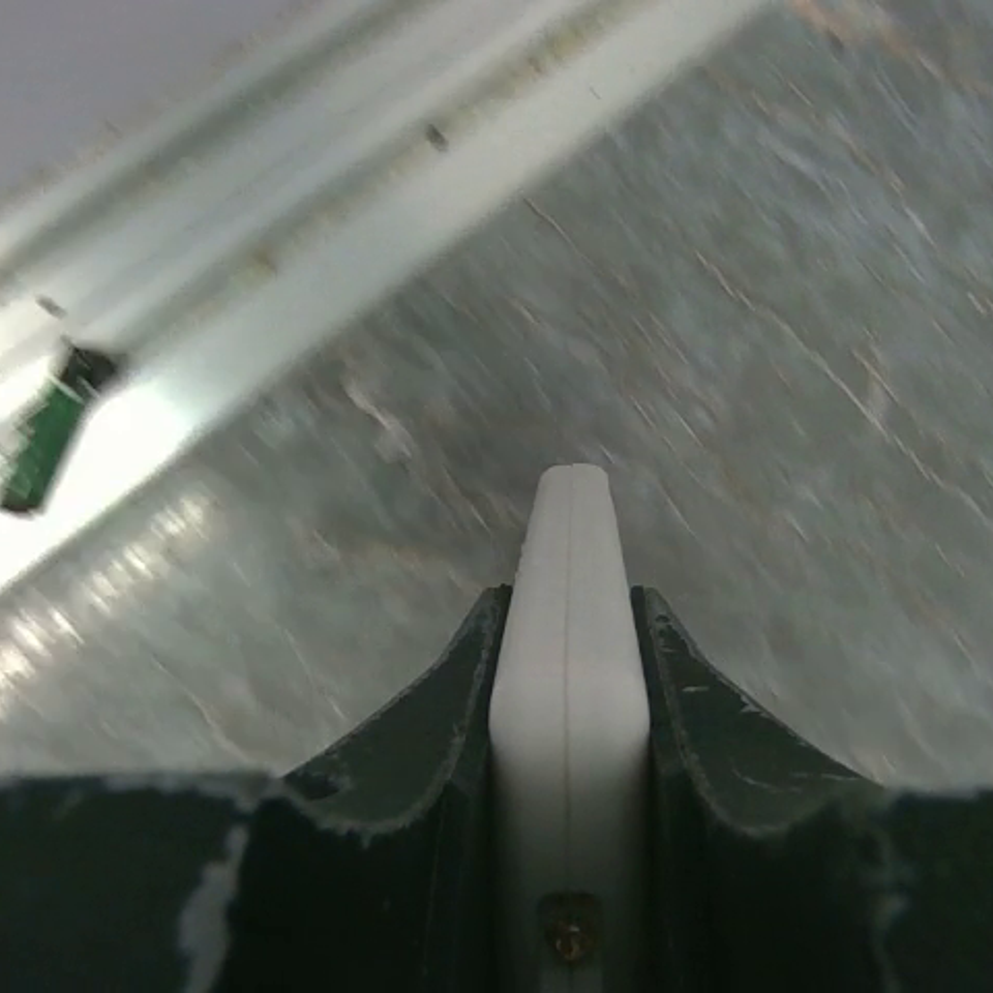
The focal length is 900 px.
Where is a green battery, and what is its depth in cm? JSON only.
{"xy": [87, 367], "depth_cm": 20.4}
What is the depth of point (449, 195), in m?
0.224
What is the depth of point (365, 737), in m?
0.083
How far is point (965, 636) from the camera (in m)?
0.269
